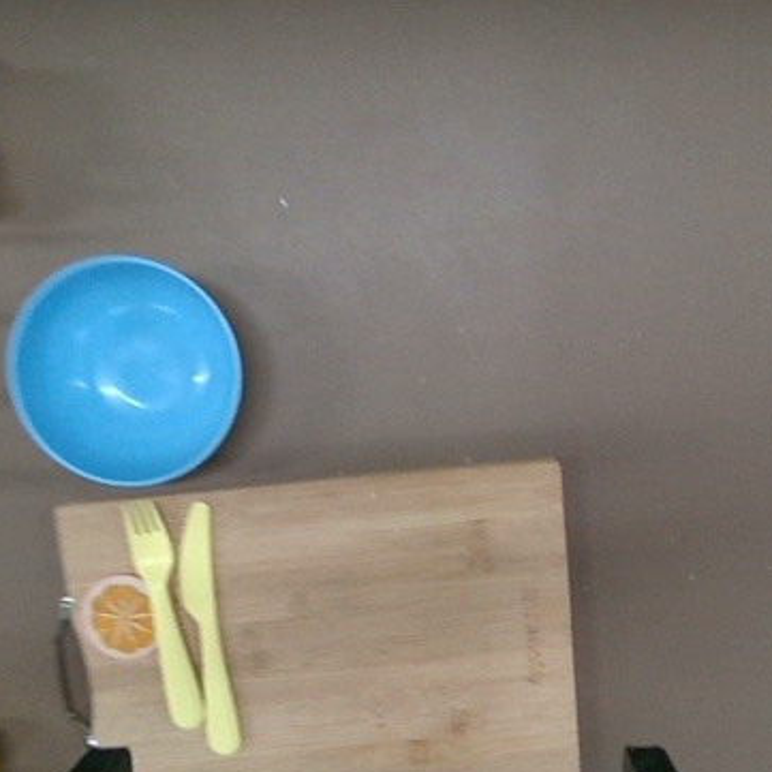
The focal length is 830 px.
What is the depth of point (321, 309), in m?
0.534
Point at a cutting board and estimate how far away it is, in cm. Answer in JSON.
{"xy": [394, 604], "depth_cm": 54.9}
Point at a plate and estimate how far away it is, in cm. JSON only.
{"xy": [122, 356], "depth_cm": 51.9}
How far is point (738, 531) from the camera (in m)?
0.567
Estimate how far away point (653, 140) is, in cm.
52.7
